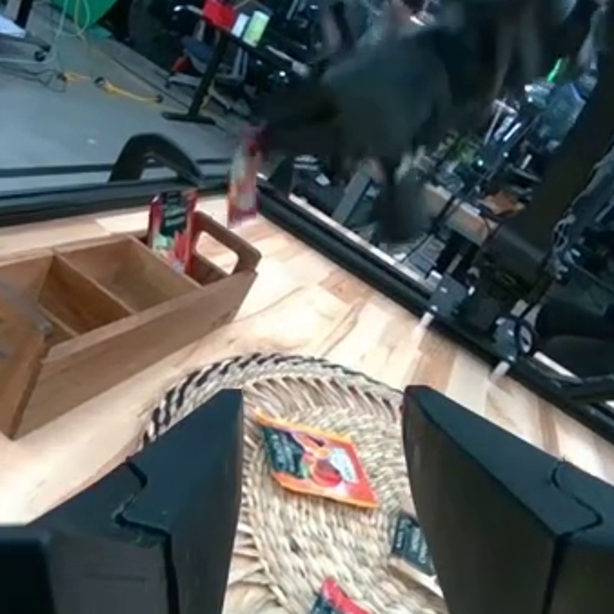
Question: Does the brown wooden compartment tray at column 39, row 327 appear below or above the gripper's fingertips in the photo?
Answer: In the photo, the brown wooden compartment tray at column 39, row 327 is above the gripper's fingertips.

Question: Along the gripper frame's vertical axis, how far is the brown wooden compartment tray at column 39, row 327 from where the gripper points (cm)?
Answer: Go 3.7 centimetres down.

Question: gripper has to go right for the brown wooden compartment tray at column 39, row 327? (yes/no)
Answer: no

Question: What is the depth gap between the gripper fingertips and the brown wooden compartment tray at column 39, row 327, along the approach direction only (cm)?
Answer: Around 14.3 centimetres to go.

